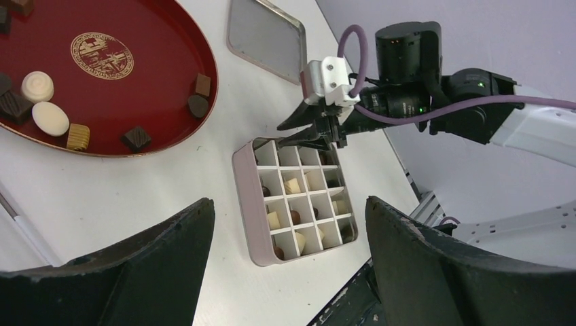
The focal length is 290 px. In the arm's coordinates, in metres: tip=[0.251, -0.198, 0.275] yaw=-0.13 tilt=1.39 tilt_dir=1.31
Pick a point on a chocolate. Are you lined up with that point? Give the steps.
Chocolate: pixel (136, 139)
Spot straight below the gripper: (157, 263)
Error right in the picture ≈ -0.055 m
Error up in the picture ≈ 0.139 m
Picture right, in the arm's axes = (cos(yaw), sin(yaw)) = (cos(-0.13), sin(-0.13)) = (0.992, -0.130)
Picture up, in the arm's axes = (-sin(yaw), cos(yaw)) = (0.130, 0.992)
Move = error right × picture right + error up × picture up = -0.055 × (0.992, -0.130) + 0.139 × (0.130, 0.992) = (-0.036, 0.145) m
Goal = tip + move = (0.251, -0.198) + (-0.036, 0.145) = (0.215, -0.053) m
Length of the move = √((-0.036)² + 0.145²) = 0.149 m
Lined up (within 0.02 m)? 0.149 ≥ 0.02, so no
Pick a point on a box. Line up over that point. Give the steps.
Box: pixel (297, 171)
Spot straight below the gripper: (157, 263)
Error right in the picture ≈ 0.172 m
Error up in the picture ≈ 0.148 m
Picture right, in the arm's axes = (cos(yaw), sin(yaw)) = (cos(-0.13), sin(-0.13)) = (0.992, -0.130)
Picture up, in the arm's axes = (-sin(yaw), cos(yaw)) = (0.130, 0.992)
Move = error right × picture right + error up × picture up = 0.172 × (0.992, -0.130) + 0.148 × (0.130, 0.992) = (0.190, 0.124) m
Goal = tip + move = (0.251, -0.198) + (0.190, 0.124) = (0.441, -0.074) m
Length of the move = √(0.190² + 0.124²) = 0.227 m
Lined up already (within 0.02 m)? 0.227 ≥ 0.02, so no
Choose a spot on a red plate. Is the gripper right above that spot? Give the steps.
Red plate: pixel (123, 52)
Spot straight below the gripper: (157, 263)
Error right in the picture ≈ -0.099 m
Error up in the picture ≈ 0.268 m
Picture right, in the arm's axes = (cos(yaw), sin(yaw)) = (cos(-0.13), sin(-0.13)) = (0.992, -0.130)
Picture up, in the arm's axes = (-sin(yaw), cos(yaw)) = (0.130, 0.992)
Move = error right × picture right + error up × picture up = -0.099 × (0.992, -0.130) + 0.268 × (0.130, 0.992) = (-0.063, 0.279) m
Goal = tip + move = (0.251, -0.198) + (-0.063, 0.279) = (0.188, 0.081) m
Length of the move = √((-0.063)² + 0.279²) = 0.286 m
Lined up (within 0.02 m)? 0.286 ≥ 0.02, so no
